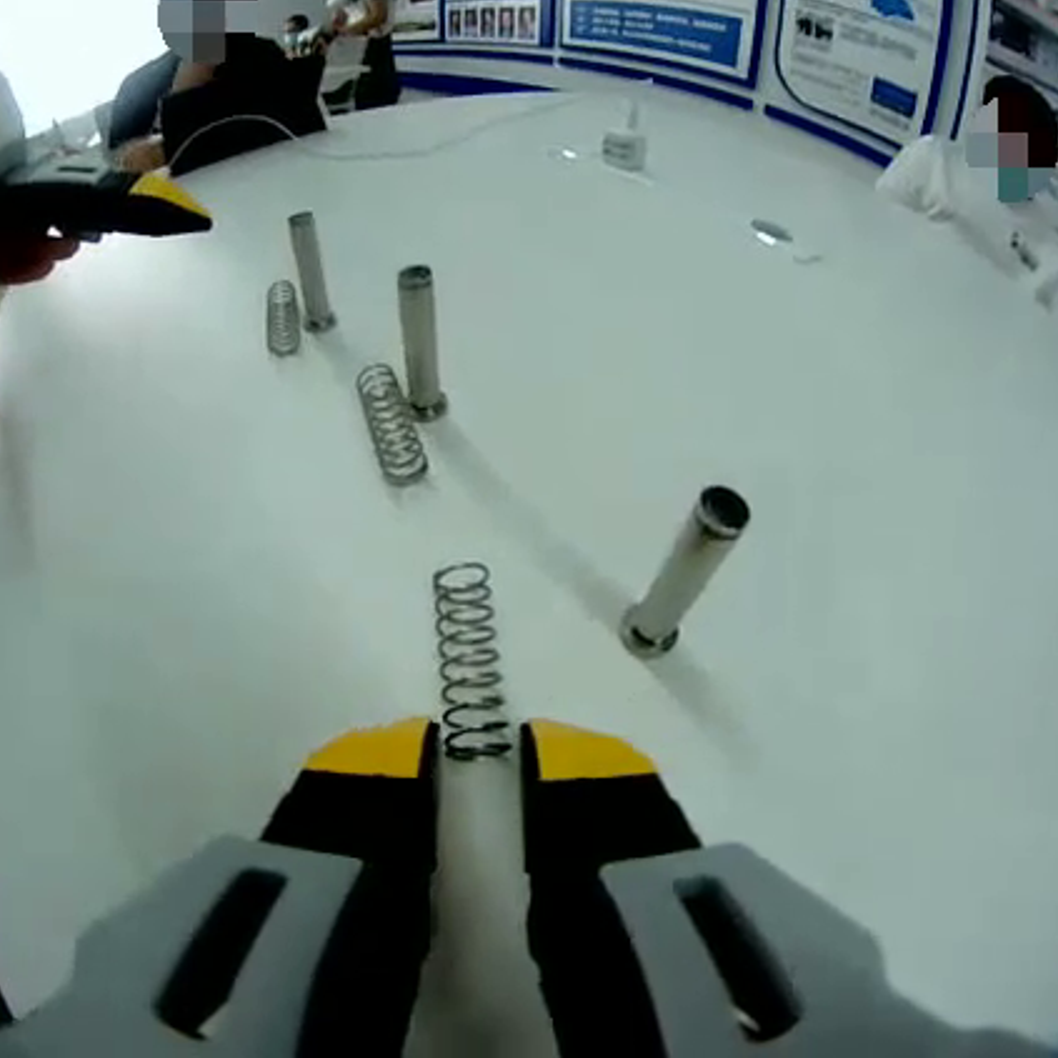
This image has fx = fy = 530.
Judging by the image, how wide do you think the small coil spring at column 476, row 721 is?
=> 1.6 centimeters
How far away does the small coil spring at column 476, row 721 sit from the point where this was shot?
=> 12.3 centimeters
